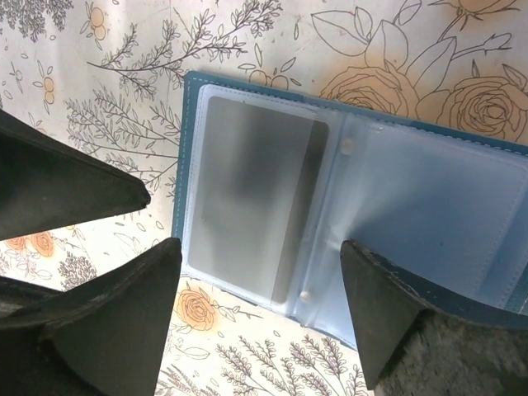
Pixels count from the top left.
Q1. my fingertips and the card holder at x=311, y=172, less than 3 in apart?
A1. yes

